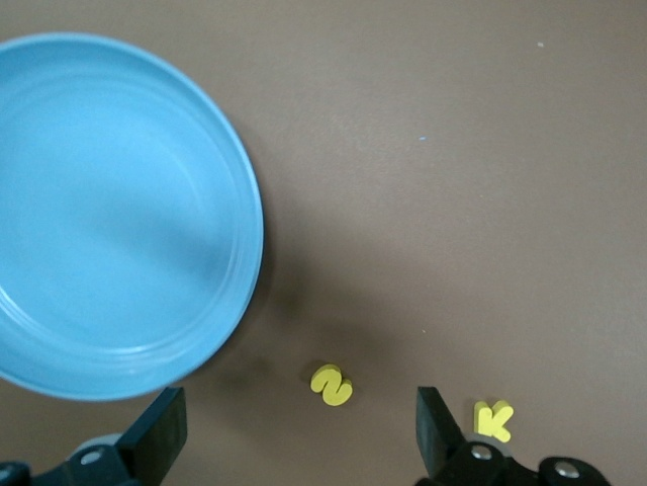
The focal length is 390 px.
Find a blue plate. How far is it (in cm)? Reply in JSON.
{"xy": [111, 213], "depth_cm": 23.1}
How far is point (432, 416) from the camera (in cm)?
12.5
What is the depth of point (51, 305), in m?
0.236
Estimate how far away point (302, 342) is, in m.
0.246
